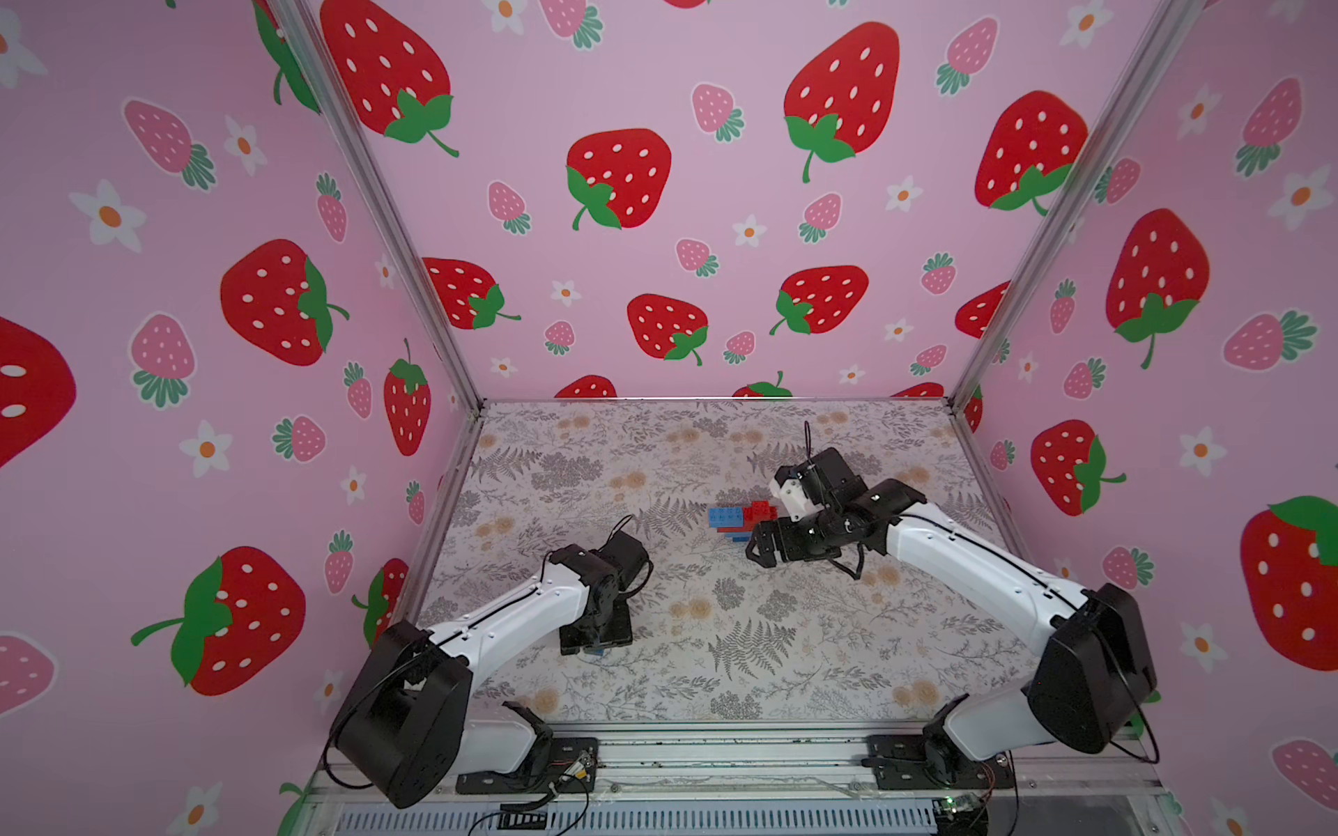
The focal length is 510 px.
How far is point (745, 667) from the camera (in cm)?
84.8
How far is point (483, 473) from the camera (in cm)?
110.3
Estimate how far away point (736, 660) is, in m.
0.854
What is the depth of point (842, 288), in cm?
103.4
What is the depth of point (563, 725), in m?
0.811
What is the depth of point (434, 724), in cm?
41.4
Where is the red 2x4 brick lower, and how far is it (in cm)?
(762, 512), 92.4 cm
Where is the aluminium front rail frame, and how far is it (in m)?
(883, 778), 0.739 m
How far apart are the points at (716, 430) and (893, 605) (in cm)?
52.1
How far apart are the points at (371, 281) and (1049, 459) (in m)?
1.285
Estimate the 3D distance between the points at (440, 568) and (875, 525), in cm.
79.8
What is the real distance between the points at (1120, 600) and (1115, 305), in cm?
59.2
